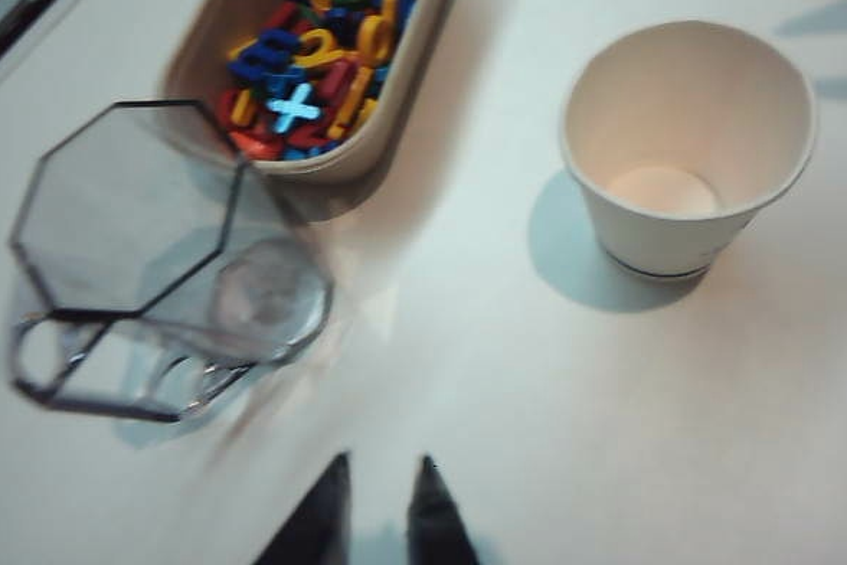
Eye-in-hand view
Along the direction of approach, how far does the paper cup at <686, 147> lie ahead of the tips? 0.183 meters
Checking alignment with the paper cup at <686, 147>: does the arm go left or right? Right
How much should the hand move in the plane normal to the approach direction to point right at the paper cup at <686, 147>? Right: 0.105 meters, down: 0.023 meters
